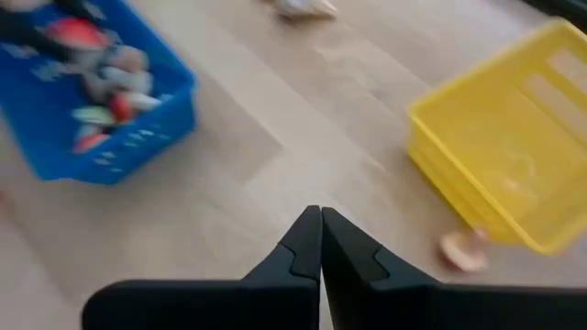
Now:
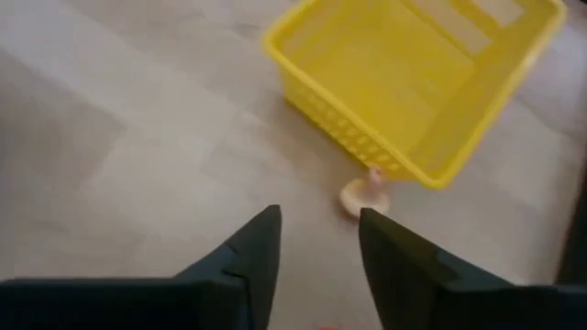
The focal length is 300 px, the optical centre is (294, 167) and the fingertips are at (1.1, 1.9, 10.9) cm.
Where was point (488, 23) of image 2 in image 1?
out of view
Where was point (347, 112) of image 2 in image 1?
[467, 173]
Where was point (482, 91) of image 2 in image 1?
out of view
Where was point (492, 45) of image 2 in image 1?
out of view
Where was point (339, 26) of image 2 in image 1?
[467, 106]
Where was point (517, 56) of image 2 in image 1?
out of view
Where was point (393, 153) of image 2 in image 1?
[505, 216]
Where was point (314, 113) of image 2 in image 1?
[430, 169]
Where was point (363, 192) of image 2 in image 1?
[463, 244]
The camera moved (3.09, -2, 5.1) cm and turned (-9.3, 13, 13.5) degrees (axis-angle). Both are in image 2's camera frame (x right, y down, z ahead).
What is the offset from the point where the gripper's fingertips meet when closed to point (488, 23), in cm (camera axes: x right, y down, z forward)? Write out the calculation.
In image 1: out of view, so can't triangulate
Depth by eye: about 20.8 cm
Right of the camera: about 13.6 cm
Down from the camera: about -10.1 cm
From the fingertips = (right, down, depth) - fingertips = (13.6, -10.1, 20.8) - (1.1, 1.9, 10.9) = (12.5, -12.0, 9.9) cm
Between the fingers? no
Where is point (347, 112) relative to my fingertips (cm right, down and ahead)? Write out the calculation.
In image 1: (467, 173)
Lens distortion: small
With the camera's turn undone = (467, 173) rotated by (9.3, -13, -13.5) degrees = (380, 96)
Disparity in x = 380 - 347 = 33 px
Pixels from centre = 380 - 294 = 86 px
Depth = (focal length * move right - pixels from centre * move ahead) / disparity = (300 * 3.09 - 86 * 5.1) / 33 = (927 - 438.6) / 33 = 488.4 / 33 = 14.8 cm
Right of the camera = (x - centre x) * depth / focal length = (347 - 294) * 14.8 / 300 = 2.6 cm
Down from the camera = (y - centre y) * depth / focal length = (112 - 167) * 14.8 / 300 = -2.7 cm
From the fingertips = (right, down, depth) - fingertips = (2.6, -2.7, 14.8) - (1.1, 1.9, 10.9) = (1.5, -4.6, 3.9) cm
Between the fingers? no
